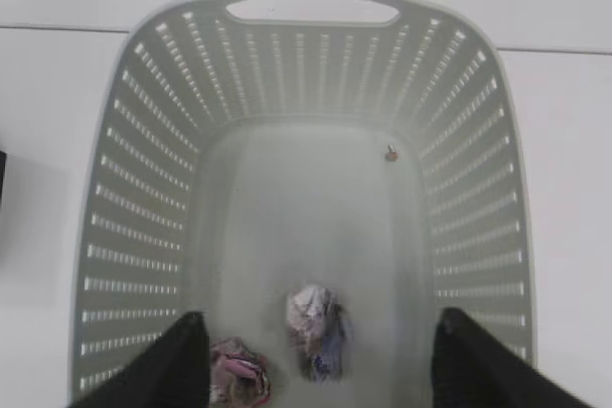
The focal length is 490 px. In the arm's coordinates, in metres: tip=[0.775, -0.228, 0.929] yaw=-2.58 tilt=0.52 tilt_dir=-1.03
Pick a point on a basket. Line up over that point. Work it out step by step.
Basket: at (302, 89)
Where the gripper would land: (311, 292)
Gap right in the picture ≈ -0.005 m
Gap up in the picture ≈ 0.103 m
Picture right, in the arm's axes = (cos(yaw), sin(yaw)) = (cos(-2.58), sin(-2.58)) = (-0.846, -0.533)
Picture up, in the arm's axes = (-sin(yaw), cos(yaw)) = (0.533, -0.846)
Move = gap right × picture right + gap up × picture up = -0.005 × (-0.846, -0.533) + 0.103 × (0.533, -0.846) = (0.059, -0.084) m
New position = tip + move = (0.775, -0.228) + (0.059, -0.084) = (0.834, -0.312) m
Distance to move = √(0.059² + (-0.084)²) = 0.103 m
Already lined up (within 0.02 m)? 0.103 ≥ 0.02, so no
